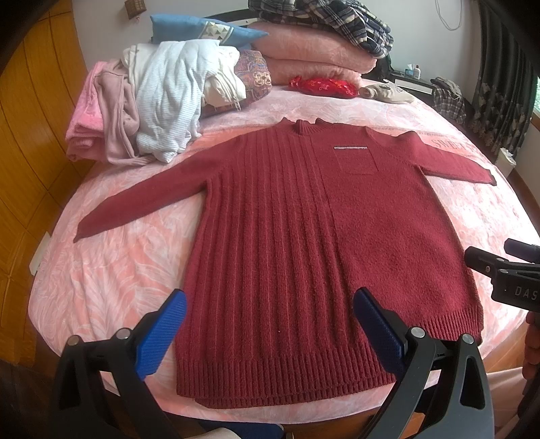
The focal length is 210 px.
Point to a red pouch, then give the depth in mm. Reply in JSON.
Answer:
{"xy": [323, 86], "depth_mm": 699}

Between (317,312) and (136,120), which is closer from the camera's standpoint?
(317,312)

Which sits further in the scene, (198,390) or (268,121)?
(268,121)

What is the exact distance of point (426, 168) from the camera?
1.217ft

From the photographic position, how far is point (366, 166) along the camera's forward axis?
1.307 ft

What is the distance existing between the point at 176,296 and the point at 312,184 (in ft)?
1.069

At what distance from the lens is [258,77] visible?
552 mm

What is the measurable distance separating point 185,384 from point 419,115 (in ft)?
3.454

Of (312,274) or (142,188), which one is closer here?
(312,274)

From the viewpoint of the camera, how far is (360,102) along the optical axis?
65.4 centimetres

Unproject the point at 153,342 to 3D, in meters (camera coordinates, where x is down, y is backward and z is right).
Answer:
(0.048, -0.068, -0.049)

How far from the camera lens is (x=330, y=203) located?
0.342 meters

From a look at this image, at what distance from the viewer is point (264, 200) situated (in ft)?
1.173

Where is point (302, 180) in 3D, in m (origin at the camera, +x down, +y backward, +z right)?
(-0.090, -0.381, 0.064)

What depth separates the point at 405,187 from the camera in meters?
0.351

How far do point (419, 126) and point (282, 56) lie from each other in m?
0.658

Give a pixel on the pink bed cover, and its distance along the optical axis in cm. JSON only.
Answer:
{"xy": [111, 280], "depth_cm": 29.9}

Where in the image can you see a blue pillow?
(202, 30)

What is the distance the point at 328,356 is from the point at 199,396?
0.163 m

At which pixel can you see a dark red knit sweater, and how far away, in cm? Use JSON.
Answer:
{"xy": [303, 236], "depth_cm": 30.8}

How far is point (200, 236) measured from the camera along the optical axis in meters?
0.321
